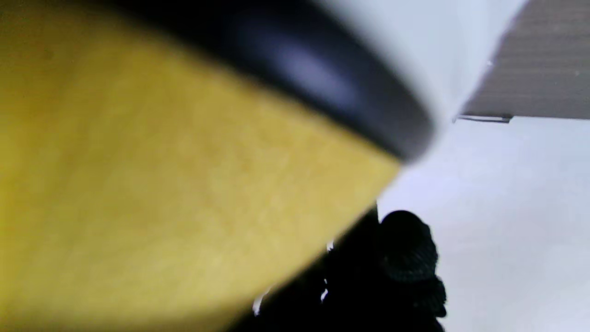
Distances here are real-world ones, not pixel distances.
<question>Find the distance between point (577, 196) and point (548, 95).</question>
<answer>16.1 centimeters</answer>
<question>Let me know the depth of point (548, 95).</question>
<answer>26.4 centimeters</answer>
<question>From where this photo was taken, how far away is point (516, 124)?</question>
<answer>36.0 centimeters</answer>
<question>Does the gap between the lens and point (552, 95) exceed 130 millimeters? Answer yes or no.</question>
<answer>Yes</answer>
